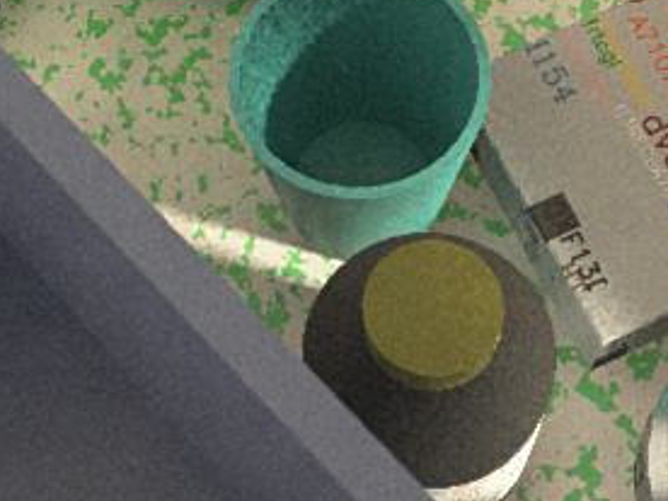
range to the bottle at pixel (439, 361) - 36 cm.
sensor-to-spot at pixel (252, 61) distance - 44 cm.
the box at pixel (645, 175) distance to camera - 47 cm.
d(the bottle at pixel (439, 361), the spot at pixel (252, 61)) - 11 cm.
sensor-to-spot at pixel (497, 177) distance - 49 cm.
